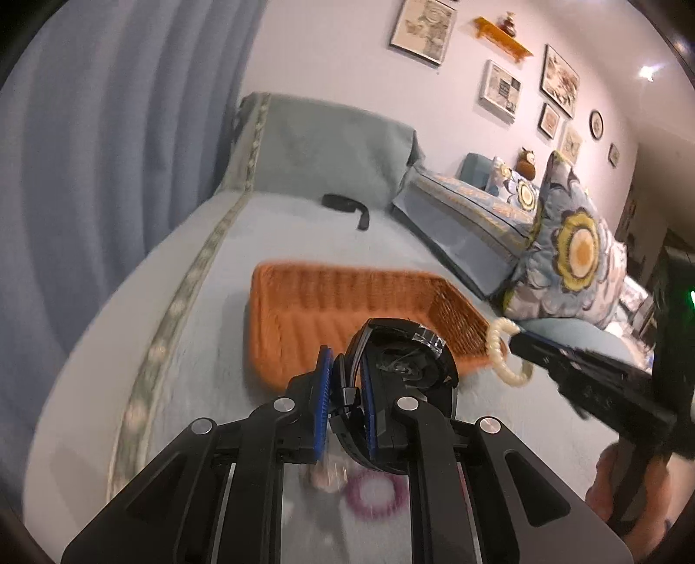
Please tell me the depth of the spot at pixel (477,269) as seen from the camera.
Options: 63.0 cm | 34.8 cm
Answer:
63.0 cm
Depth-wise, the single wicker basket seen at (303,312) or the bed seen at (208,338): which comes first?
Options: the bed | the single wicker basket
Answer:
the bed
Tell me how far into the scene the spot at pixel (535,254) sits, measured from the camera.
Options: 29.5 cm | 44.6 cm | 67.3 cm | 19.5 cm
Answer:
44.6 cm
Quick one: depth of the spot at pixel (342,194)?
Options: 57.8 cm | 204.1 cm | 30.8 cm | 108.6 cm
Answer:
108.6 cm
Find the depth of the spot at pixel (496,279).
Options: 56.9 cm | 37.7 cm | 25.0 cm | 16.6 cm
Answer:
56.9 cm
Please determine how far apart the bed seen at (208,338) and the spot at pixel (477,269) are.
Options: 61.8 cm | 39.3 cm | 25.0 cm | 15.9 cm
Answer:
61.8 cm
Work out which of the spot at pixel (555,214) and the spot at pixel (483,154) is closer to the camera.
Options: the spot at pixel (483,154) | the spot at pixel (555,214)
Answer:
the spot at pixel (555,214)
